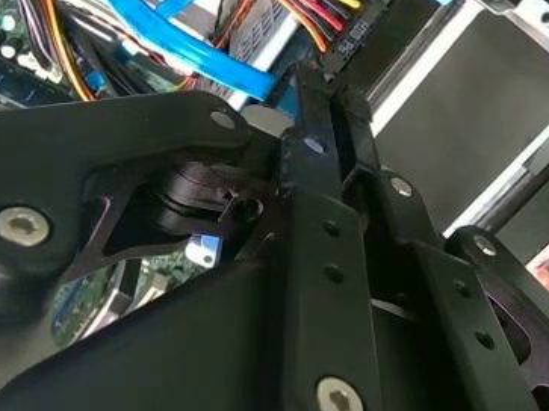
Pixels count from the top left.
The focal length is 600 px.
<question>I need to know: is the spot at pixel (306,292) nearer the camera than the spot at pixel (185,272) is? Return a boolean.</question>
<answer>True</answer>
<question>How far is the spot at pixel (383,296) from me, looking through this camera (inches)?</question>
<answer>Maybe 4 inches.</answer>
<question>depth of the spot at pixel (318,260)
(in inches)</question>
<answer>I'd estimate 3 inches.</answer>
<question>How distant is the spot at pixel (318,260) from the spot at pixel (498,129) (inches)?</question>
<answer>My estimate is 6 inches.</answer>
<question>In the actual world, the spot at pixel (306,292) is how far from the spot at pixel (29,76) (inches)?</question>
<answer>That's roughly 11 inches.</answer>
<question>From where the camera sits, does the spot at pixel (542,355) lie nearer than the spot at pixel (498,129)? Return a boolean.</question>
<answer>True</answer>
<question>Let me know the depth of the spot at pixel (29,76). (in inches)</question>
<answer>Estimated at 12 inches.</answer>
<question>distance from the spot at pixel (542,355) to the spot at pixel (383,296) (inches)?</question>
<answer>roughly 1 inch</answer>
